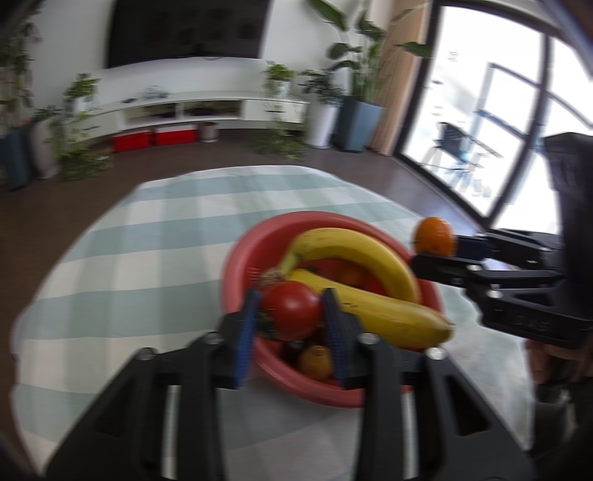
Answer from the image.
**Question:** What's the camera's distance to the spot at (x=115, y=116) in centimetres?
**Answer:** 112.9 centimeters.

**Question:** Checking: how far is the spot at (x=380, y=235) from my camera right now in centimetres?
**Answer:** 23.9 centimeters.

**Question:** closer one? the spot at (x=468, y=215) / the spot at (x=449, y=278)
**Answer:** The spot at (x=449, y=278).

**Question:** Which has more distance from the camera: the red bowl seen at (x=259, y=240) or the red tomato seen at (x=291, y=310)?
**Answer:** The red bowl.

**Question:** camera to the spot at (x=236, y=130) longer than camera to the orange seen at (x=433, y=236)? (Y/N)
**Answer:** Y.

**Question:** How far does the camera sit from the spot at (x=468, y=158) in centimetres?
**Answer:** 186.6 centimeters.

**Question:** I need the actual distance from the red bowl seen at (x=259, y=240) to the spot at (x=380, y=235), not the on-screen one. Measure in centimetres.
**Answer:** 13.2 centimeters.

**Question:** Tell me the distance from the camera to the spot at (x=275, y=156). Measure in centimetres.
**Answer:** 166.5 centimeters.

